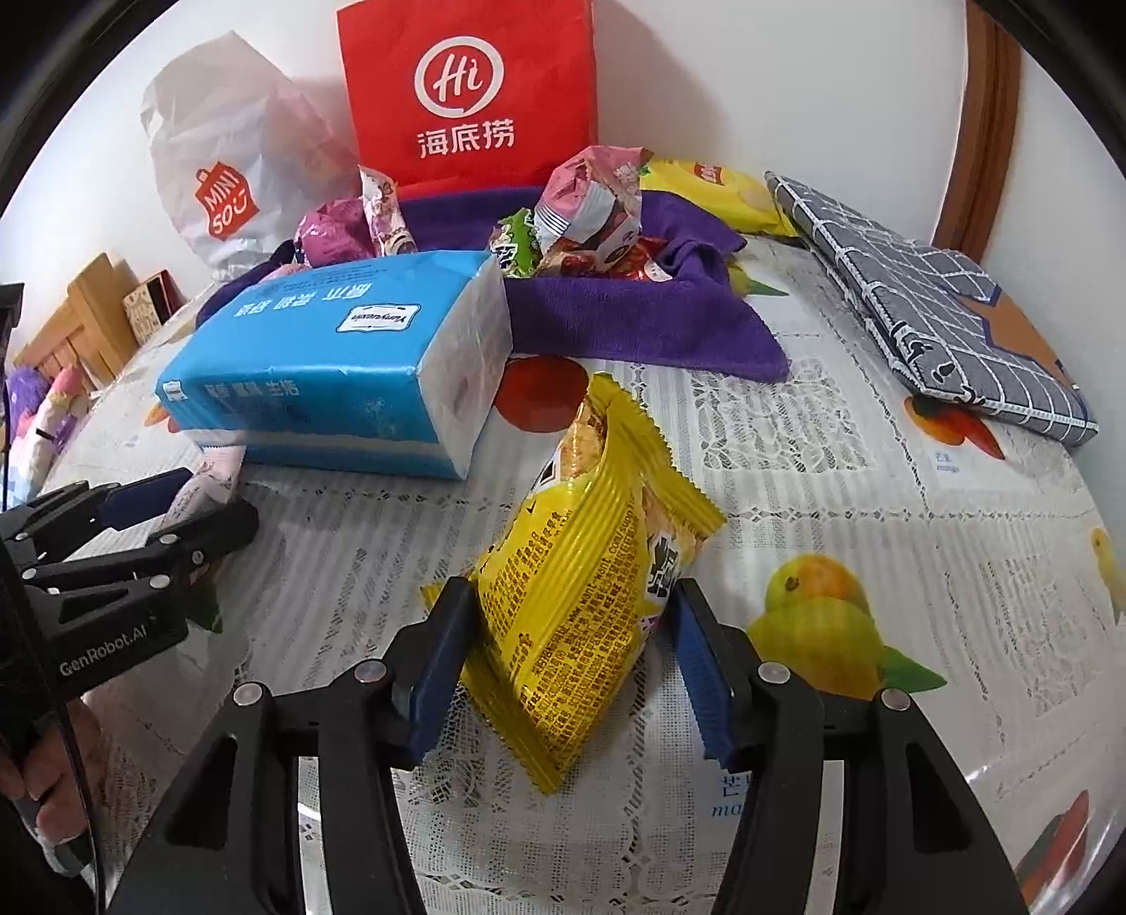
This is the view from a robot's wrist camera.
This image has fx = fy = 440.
### If the photo is flipped horizontally, on which side of the yellow packet at (584, 566) would the blue pack appear: right or left?
Right

### In a frame centered on the blue pack with image x pointing right, is the x coordinate of the yellow packet at (584, 566) negative or positive?
Positive

